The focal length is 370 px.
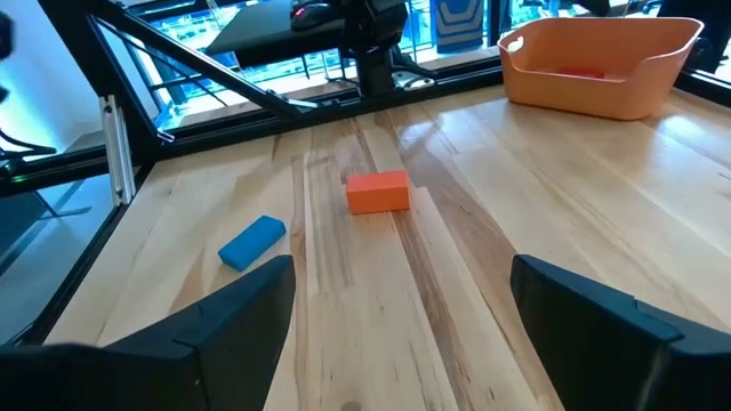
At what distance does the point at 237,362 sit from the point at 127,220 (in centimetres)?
45.5

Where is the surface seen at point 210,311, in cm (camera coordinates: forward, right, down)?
(7.1, -3.1, 2.0)

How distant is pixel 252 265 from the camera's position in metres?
0.341

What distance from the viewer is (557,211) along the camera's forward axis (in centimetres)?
33.3

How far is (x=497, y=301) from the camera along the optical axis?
0.269 m

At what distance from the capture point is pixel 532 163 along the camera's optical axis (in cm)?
39.7

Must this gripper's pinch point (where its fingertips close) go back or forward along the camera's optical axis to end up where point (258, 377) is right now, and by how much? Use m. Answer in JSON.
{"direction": "back", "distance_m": 0.027}

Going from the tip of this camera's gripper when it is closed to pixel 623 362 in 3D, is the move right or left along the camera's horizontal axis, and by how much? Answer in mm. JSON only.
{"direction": "right", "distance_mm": 34}

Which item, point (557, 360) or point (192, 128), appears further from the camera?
point (192, 128)

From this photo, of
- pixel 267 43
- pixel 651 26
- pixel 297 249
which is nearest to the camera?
pixel 297 249

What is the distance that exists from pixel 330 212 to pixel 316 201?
3.0 centimetres

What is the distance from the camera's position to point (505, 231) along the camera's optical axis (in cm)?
32.4

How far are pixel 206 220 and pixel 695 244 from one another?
0.450 m

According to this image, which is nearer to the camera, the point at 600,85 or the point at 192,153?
the point at 600,85

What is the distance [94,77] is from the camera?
0.475 m

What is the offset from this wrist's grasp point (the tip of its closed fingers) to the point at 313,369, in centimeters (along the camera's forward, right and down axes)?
(14.1, -5.1, 9.1)

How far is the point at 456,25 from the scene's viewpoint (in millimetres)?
3224

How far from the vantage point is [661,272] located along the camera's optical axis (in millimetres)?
266

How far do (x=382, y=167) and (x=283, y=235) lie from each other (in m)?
0.143

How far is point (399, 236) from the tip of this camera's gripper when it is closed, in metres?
0.232

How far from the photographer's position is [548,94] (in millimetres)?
469

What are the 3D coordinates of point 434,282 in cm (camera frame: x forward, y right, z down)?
(29.2, 4.8, 5.9)

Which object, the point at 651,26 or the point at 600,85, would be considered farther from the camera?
the point at 651,26

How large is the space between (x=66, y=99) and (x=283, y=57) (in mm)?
3016

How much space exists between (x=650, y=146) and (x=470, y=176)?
0.622ft

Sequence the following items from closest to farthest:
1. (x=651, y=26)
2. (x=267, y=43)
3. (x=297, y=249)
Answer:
(x=297, y=249)
(x=651, y=26)
(x=267, y=43)

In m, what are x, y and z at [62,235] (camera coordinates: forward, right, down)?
(1.989, -1.679, 0.156)
